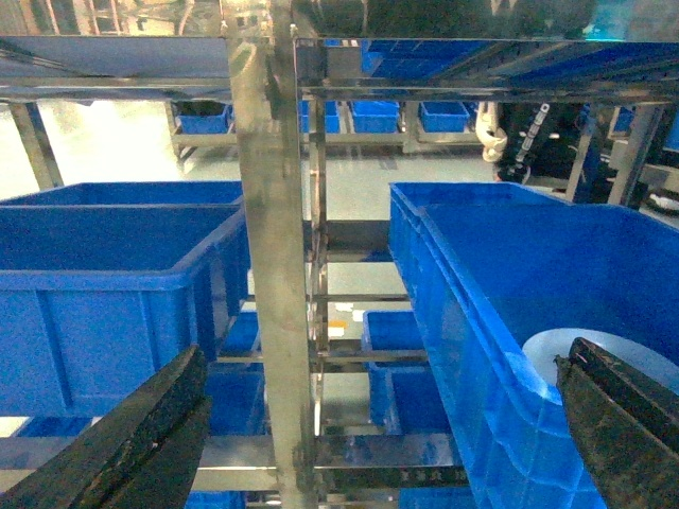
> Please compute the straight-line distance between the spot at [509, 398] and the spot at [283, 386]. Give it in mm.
roughly 177 millimeters
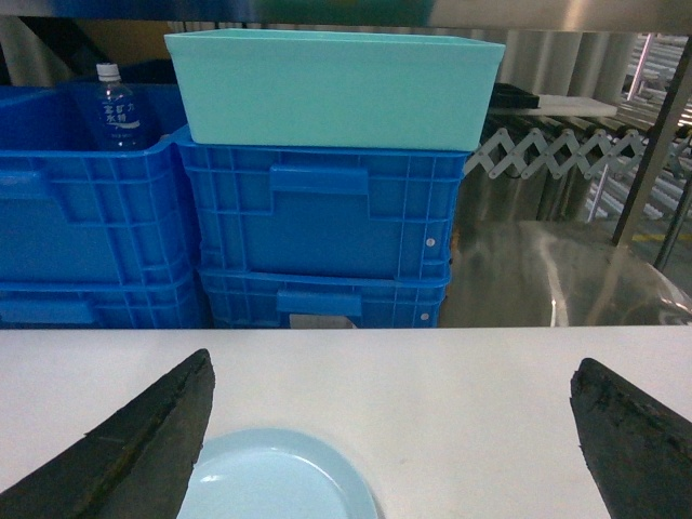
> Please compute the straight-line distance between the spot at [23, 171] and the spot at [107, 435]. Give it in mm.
roughly 461 millimeters
